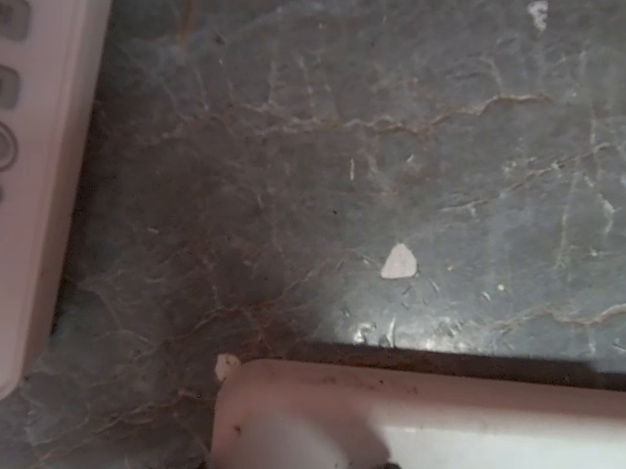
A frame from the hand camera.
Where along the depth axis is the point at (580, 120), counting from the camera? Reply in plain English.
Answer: 4.0 in, roughly.
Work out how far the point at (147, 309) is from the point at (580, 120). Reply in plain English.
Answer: They're about 4.3 in apart.
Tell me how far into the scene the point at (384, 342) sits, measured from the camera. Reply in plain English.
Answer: 4.1 in, roughly.
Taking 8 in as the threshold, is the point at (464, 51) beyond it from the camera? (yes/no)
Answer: No.
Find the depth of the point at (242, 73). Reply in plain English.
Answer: Maybe 3.5 in.
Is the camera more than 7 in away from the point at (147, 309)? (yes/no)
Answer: No.
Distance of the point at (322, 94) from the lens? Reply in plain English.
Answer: Around 3.6 in.
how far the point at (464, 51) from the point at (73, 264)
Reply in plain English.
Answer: My estimate is 3.8 in.
